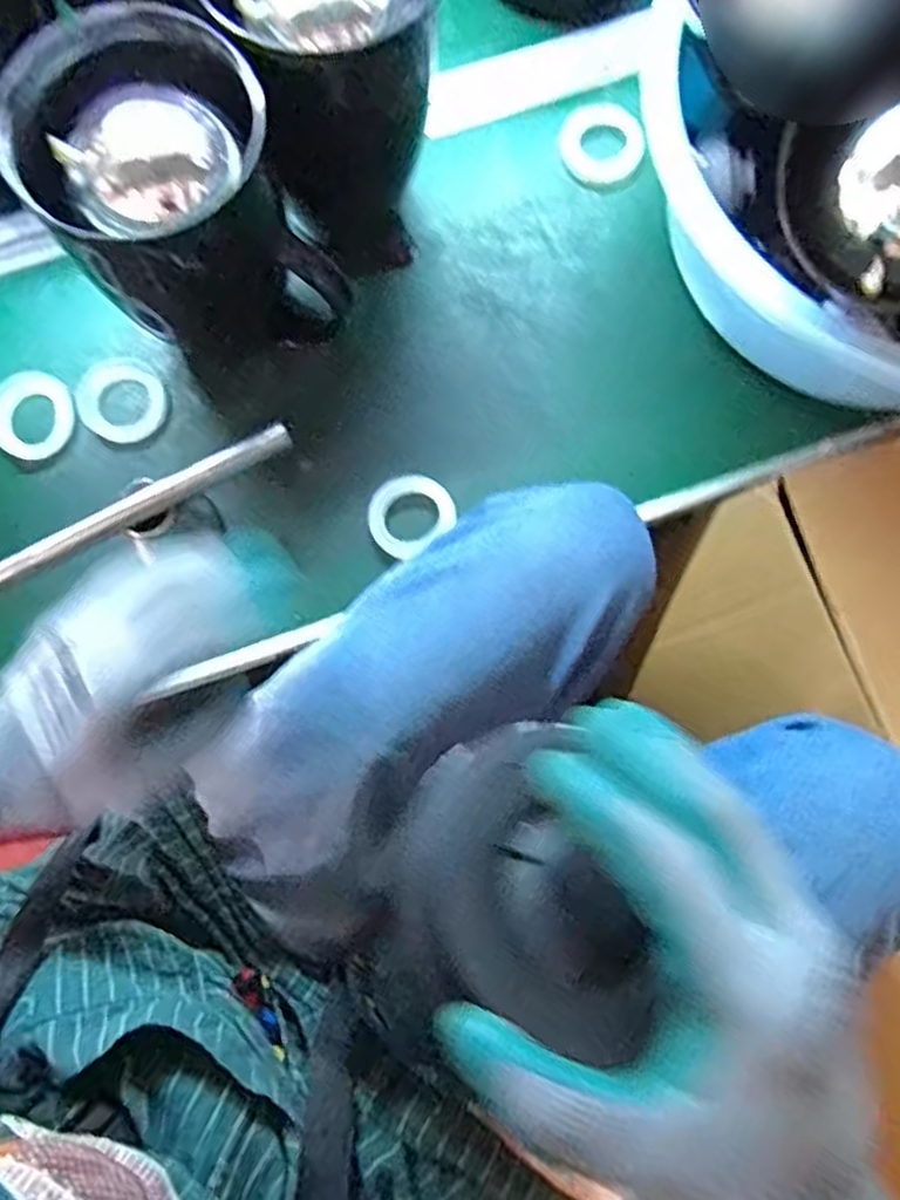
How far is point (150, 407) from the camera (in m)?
0.56
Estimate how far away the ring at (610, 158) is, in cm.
59.4
